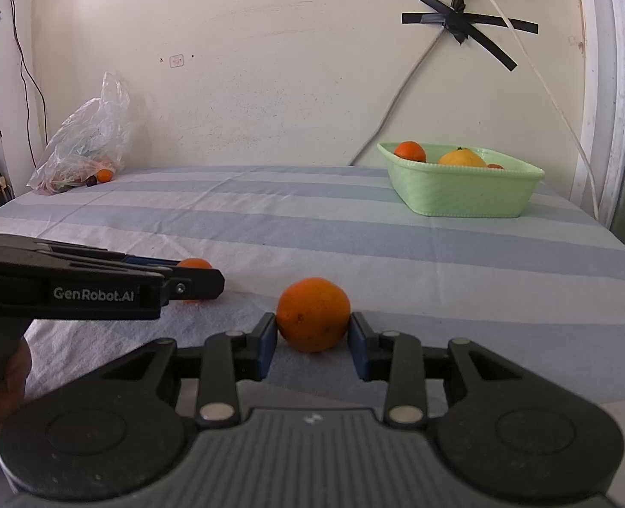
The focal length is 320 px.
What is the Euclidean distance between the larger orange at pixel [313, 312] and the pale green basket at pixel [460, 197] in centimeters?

22.2 centimetres.

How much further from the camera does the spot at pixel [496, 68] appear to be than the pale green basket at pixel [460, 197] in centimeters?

10.4 centimetres.

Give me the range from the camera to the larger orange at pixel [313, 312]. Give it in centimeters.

12.4 centimetres.

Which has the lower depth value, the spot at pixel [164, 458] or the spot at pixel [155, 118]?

The spot at pixel [164, 458].

